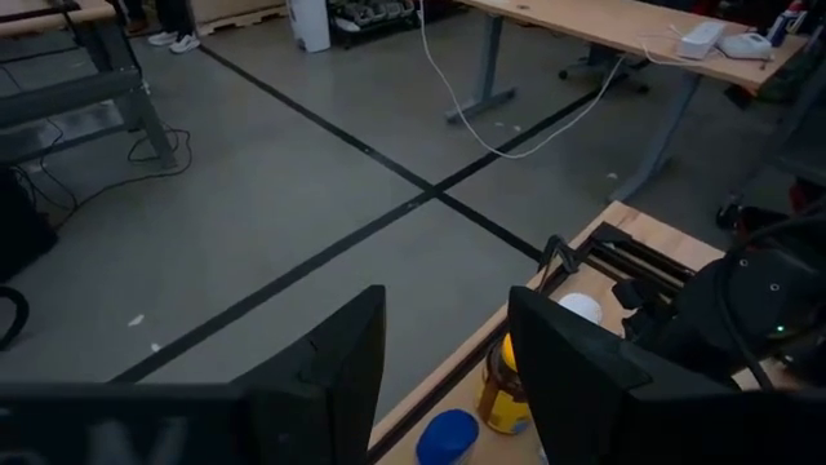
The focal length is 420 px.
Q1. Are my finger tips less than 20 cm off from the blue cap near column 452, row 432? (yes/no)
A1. No.

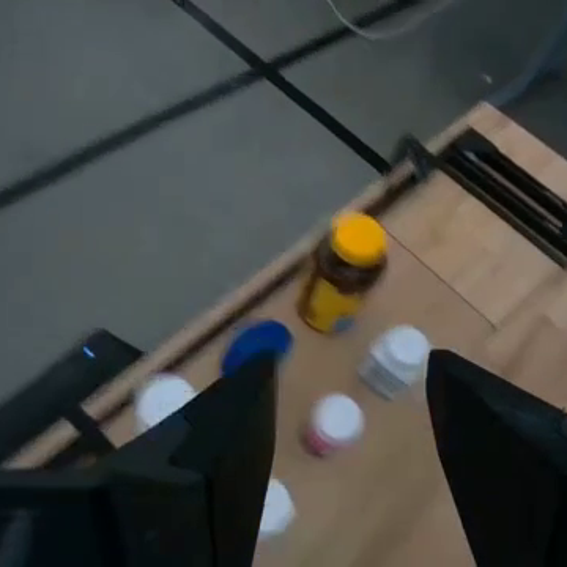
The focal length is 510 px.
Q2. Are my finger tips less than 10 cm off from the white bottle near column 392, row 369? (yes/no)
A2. No.

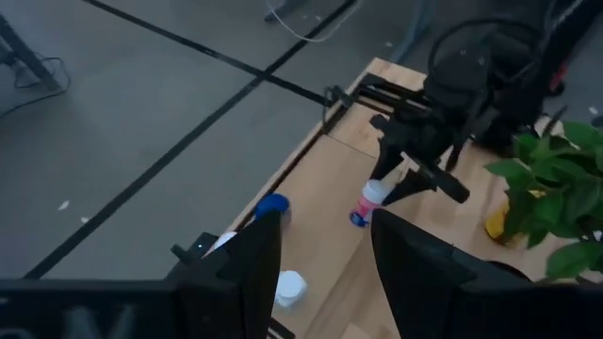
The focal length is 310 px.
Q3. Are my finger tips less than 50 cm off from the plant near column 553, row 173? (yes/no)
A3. Yes.

